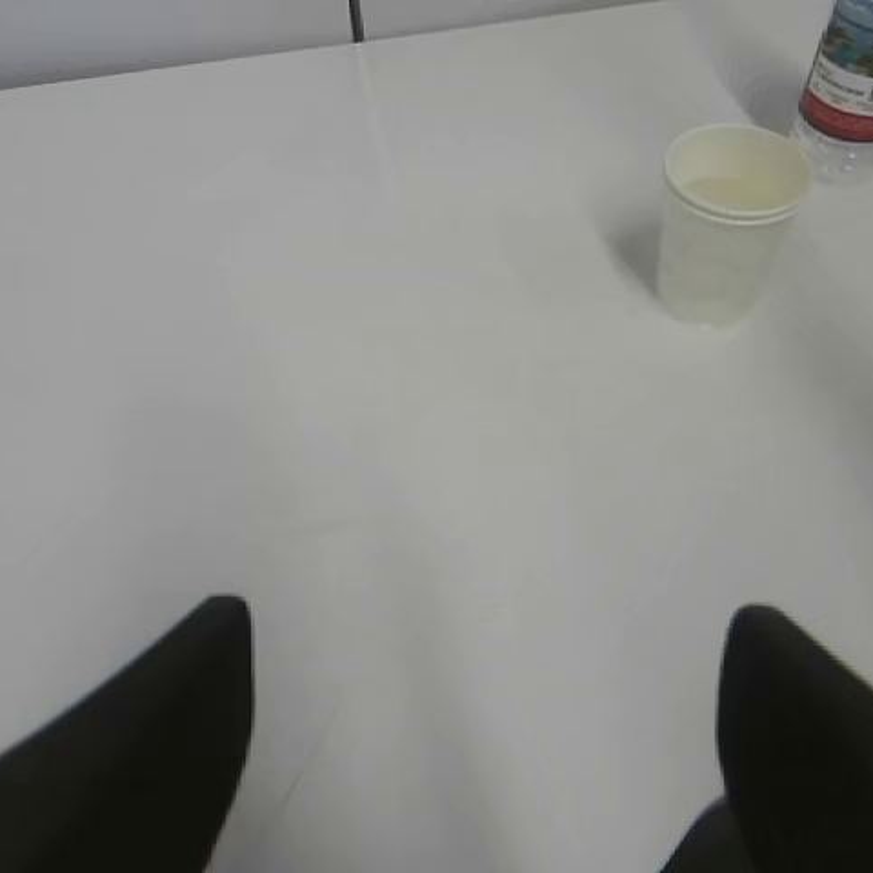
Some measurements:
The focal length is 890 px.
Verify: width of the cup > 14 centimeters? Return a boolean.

False

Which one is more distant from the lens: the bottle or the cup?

The bottle.

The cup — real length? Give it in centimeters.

Around 10.4 centimeters.

